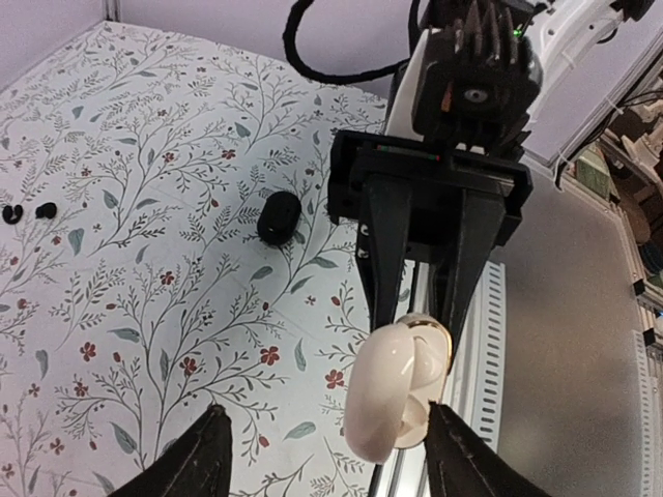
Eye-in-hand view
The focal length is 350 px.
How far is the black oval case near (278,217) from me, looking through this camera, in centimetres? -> 35.9 centimetres
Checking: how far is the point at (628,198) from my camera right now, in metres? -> 1.440 metres
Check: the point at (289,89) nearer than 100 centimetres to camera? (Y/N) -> Y
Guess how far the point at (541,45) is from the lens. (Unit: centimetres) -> 21.1 centimetres
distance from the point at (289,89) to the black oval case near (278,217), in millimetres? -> 276 millimetres
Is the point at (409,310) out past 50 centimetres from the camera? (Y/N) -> N
